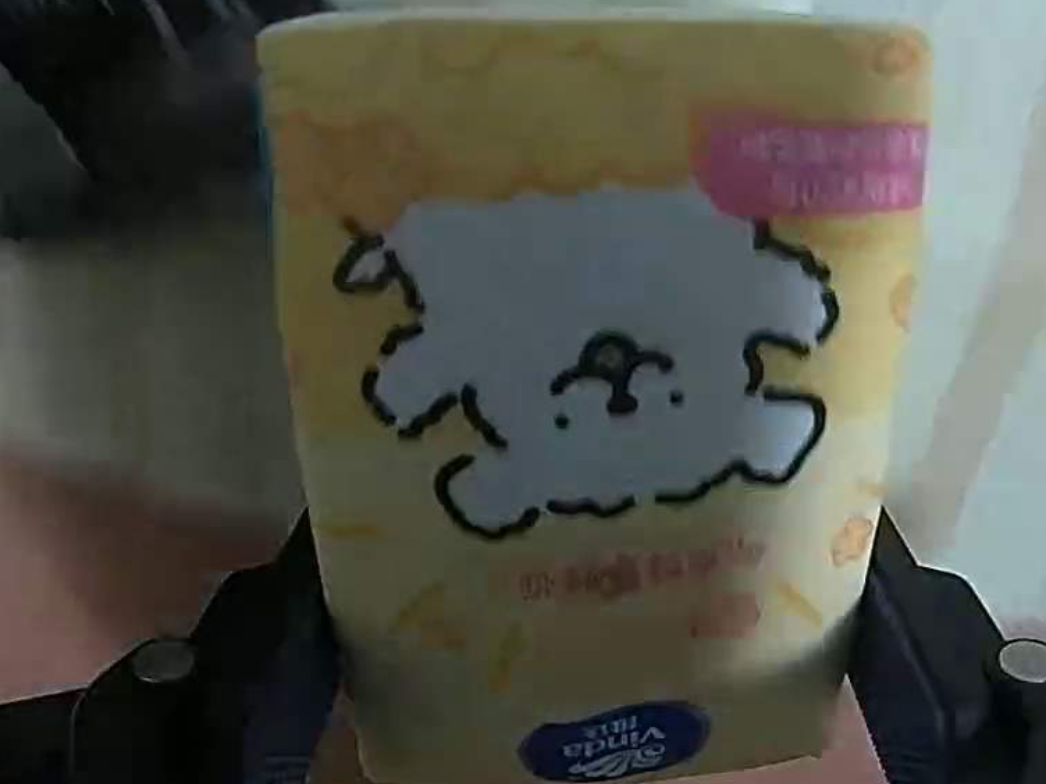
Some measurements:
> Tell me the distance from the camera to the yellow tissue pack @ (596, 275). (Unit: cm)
Its depth is about 7.2 cm.
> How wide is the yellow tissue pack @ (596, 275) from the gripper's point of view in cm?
It's about 5.6 cm across.
